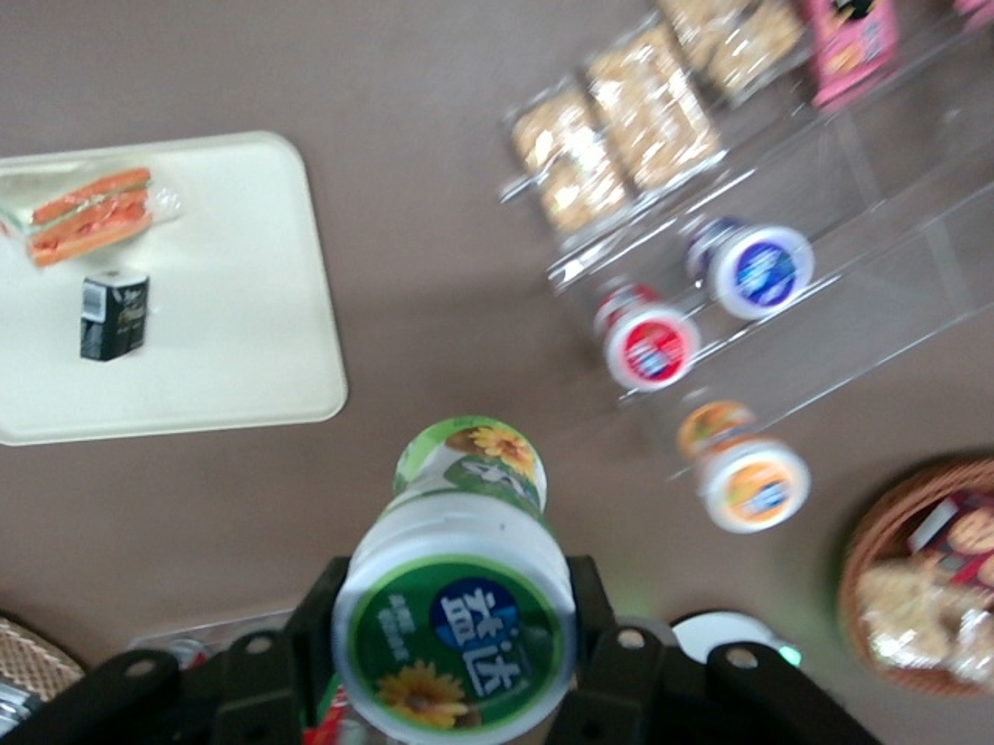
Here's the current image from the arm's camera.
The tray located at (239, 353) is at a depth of 0.574 m.
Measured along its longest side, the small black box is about 0.078 m.
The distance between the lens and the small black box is 0.508 m.
